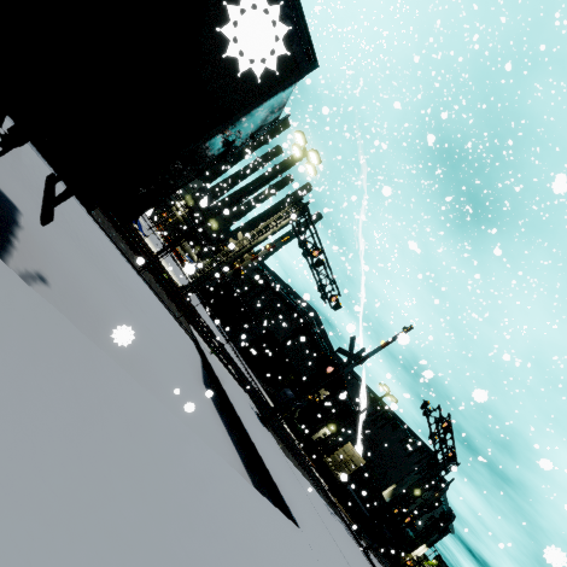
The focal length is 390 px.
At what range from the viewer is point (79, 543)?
164 cm

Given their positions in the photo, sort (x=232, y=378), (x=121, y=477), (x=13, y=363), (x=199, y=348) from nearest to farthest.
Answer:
(x=13, y=363), (x=121, y=477), (x=199, y=348), (x=232, y=378)

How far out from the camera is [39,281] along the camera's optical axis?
464 centimetres

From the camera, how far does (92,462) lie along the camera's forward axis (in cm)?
219

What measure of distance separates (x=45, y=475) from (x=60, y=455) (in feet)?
0.66

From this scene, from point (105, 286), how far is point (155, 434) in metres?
5.20

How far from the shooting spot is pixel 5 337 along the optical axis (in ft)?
7.36

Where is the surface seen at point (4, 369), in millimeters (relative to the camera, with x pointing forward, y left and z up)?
(1999, 1557, -482)

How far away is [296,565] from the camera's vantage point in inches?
200

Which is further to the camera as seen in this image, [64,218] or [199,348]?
[199,348]

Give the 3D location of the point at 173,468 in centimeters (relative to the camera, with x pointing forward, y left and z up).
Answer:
(330, 101, -170)

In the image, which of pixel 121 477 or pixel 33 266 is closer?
pixel 121 477

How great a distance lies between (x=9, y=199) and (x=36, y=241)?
32.3 inches

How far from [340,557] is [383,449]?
58.1m

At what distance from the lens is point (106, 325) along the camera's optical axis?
6.11 metres

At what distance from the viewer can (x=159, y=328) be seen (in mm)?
9394

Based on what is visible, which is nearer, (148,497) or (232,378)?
(148,497)

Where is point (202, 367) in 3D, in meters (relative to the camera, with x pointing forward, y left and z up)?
(11.71, 2.58, -2.66)

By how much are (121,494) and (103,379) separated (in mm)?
1209

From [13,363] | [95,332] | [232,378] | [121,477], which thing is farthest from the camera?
[232,378]

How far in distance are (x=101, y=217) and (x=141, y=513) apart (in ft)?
31.5

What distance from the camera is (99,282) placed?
7.51 m

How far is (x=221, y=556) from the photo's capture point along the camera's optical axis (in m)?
2.99
